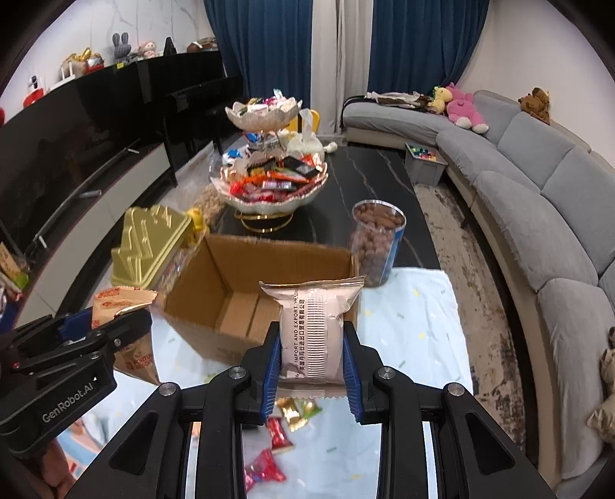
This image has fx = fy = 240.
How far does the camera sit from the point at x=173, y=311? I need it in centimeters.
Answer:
about 26.8 centimeters
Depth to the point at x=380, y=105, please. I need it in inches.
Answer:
about 60.8 inches
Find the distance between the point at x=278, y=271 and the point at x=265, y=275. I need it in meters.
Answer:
about 0.027 meters
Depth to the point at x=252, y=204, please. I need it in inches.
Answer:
about 18.4 inches
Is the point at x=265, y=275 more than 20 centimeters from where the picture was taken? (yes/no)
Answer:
yes
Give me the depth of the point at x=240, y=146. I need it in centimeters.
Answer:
about 203.6 centimeters
